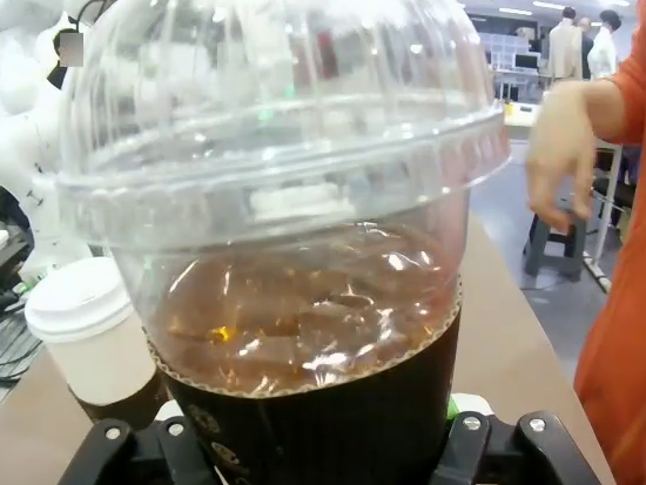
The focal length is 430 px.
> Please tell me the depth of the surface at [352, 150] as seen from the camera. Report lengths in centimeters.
6.0 cm
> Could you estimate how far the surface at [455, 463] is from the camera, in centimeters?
8.2 cm
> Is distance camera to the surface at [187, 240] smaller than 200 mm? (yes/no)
yes
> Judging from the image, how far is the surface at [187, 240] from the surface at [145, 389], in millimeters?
258 mm
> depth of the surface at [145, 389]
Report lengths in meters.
0.273 m
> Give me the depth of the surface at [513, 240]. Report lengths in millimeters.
2526 mm
